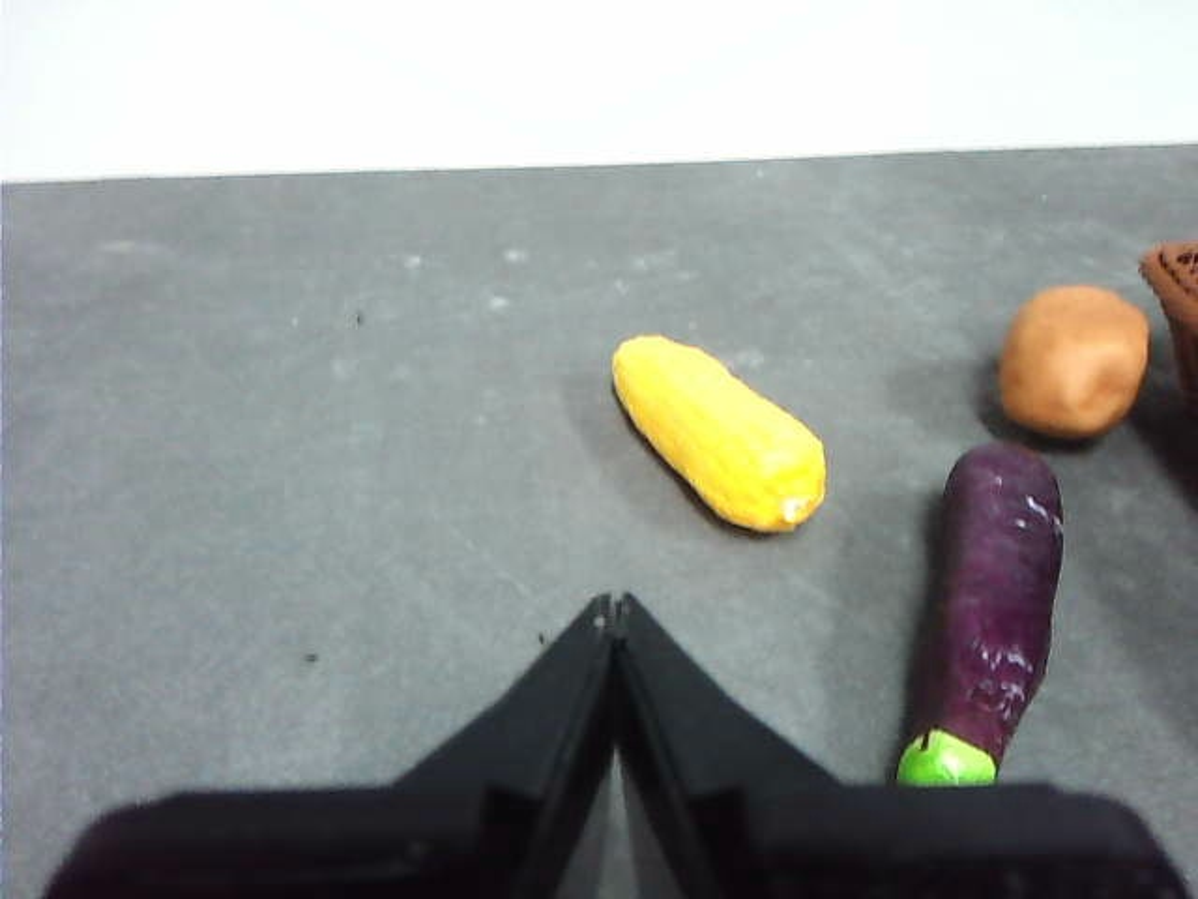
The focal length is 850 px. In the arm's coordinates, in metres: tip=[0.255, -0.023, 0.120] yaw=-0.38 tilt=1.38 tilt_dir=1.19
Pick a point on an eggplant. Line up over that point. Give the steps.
Eggplant: at (1000, 514)
Where the gripper would land: below the picture
Error right in the picture ~ 0.126 m
Error up in the picture ~ 0.125 m
Picture right, in the arm's axes = (cos(yaw), sin(yaw)) = (cos(-0.38), sin(-0.38)) = (0.929, -0.371)
Picture up, in the arm's axes = (-sin(yaw), cos(yaw)) = (0.371, 0.929)
Move = error right * picture right + error up * picture up = 0.126 * (0.929, -0.371) + 0.125 * (0.371, 0.929) = (0.163, 0.069) m
Goal = tip + move = (0.255, -0.023) + (0.163, 0.069) = (0.418, 0.046) m
Length of the move = sqrt(0.163**2 + 0.069**2) = 0.177 m
Lined up already (within 0.02 m)? 0.177 >= 0.02, so no
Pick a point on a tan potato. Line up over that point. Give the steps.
Tan potato: at (1075, 354)
Where the gripper would land: below the picture
Error right in the picture ~ 0.187 m
Error up in the picture ~ 0.216 m
Picture right, in the arm's axes = (cos(yaw), sin(yaw)) = (cos(-0.38), sin(-0.38)) = (0.929, -0.371)
Picture up, in the arm's axes = (-sin(yaw), cos(yaw)) = (0.371, 0.929)
Move = error right * picture right + error up * picture up = 0.187 * (0.929, -0.371) + 0.216 * (0.371, 0.929) = (0.254, 0.131) m
Goal = tip + move = (0.255, -0.023) + (0.254, 0.131) = (0.509, 0.108) m
Length of the move = sqrt(0.254**2 + 0.131**2) = 0.286 m
Lined up already (within 0.02 m)? 0.286 >= 0.02, so no
